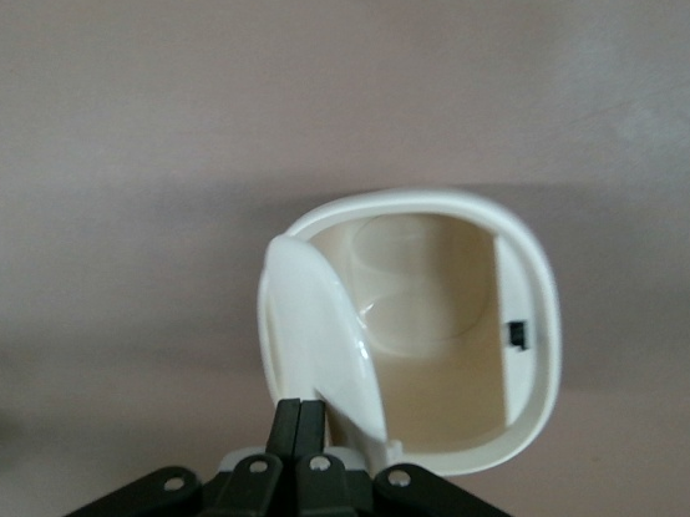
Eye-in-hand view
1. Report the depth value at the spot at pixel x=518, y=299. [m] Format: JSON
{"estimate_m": 0.200}
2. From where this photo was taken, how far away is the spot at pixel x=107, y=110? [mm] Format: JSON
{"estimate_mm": 369}
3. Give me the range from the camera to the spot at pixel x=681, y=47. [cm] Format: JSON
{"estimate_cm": 28.3}
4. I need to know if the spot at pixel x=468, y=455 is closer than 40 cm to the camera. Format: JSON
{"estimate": true}
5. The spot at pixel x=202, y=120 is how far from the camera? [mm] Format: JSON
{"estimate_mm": 354}
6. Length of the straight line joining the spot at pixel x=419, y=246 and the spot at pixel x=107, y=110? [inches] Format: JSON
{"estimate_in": 10.4}
